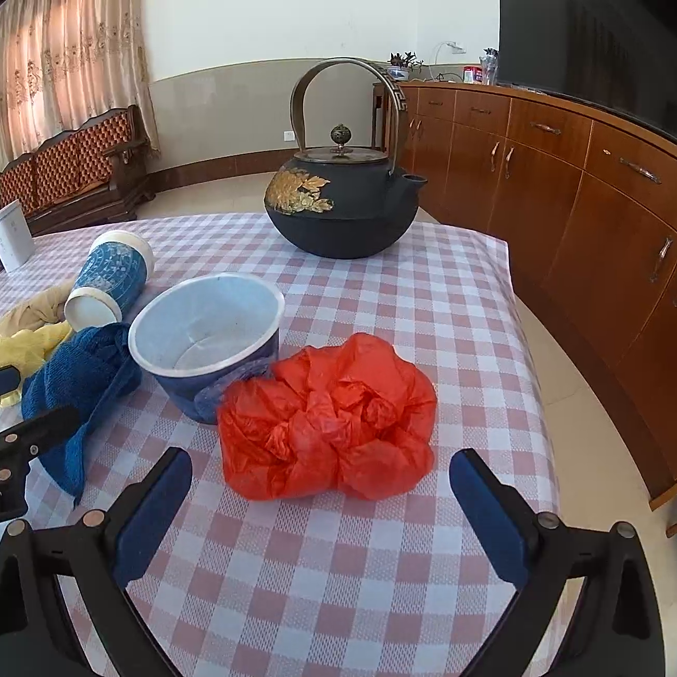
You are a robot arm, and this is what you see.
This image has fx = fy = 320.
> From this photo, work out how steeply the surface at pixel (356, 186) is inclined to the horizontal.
48 degrees
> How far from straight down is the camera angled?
47 degrees
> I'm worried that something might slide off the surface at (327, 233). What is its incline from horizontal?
67 degrees
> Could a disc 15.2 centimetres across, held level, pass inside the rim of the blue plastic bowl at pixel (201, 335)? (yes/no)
no
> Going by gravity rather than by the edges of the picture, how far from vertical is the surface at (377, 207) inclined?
20 degrees
